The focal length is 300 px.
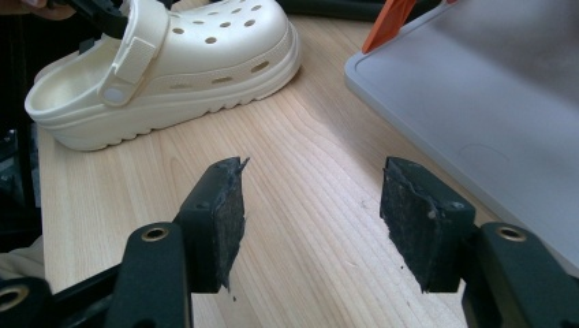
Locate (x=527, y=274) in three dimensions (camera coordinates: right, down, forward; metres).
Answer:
(0.046, 0.021, 0.056)

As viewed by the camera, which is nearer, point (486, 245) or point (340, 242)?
point (486, 245)

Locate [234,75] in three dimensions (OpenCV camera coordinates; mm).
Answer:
(-49, -79, 266)

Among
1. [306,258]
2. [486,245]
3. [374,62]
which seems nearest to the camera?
[486,245]

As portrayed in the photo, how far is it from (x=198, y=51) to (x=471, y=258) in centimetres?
24.1

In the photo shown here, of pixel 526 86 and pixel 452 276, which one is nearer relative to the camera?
pixel 452 276

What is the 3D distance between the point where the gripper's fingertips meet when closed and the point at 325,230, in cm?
10.8

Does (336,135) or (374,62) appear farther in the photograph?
(374,62)

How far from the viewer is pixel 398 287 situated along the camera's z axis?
0.184 meters

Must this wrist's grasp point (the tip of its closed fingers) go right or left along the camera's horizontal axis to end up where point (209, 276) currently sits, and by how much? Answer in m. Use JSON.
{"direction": "left", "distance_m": 0.028}

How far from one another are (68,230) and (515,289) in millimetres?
307

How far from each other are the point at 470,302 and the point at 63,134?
332mm

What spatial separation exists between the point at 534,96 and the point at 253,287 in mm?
255

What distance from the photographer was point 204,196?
7.6cm

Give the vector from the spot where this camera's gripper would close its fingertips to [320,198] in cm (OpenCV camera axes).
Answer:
(1.5, 2.0, 11.2)

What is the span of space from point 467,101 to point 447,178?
6.9 cm

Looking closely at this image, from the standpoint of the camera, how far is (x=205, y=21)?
10.12 inches

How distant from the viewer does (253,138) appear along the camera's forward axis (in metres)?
0.267

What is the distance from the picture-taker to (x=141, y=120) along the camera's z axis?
280 mm

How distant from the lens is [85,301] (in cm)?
6.2

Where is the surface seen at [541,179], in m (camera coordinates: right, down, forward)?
(0.165, 0.011, 0.193)

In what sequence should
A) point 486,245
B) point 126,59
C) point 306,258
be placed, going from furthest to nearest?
point 126,59 > point 306,258 > point 486,245

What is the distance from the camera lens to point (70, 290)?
61 millimetres

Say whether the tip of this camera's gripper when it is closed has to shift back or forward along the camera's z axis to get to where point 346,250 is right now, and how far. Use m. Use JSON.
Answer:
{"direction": "forward", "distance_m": 0.089}

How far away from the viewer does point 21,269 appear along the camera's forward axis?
256mm

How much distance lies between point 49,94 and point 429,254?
346 millimetres

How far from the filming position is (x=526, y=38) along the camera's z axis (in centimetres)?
26.0
